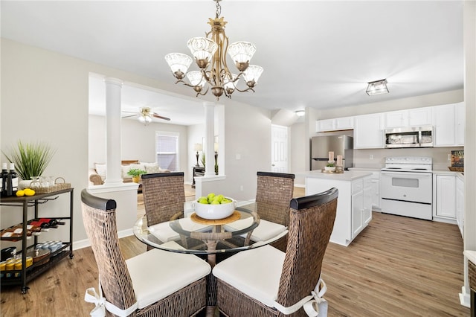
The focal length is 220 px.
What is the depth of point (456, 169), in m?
3.723
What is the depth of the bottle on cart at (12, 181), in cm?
197.7
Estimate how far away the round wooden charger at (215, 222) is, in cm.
162.3
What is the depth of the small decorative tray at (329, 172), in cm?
347.5
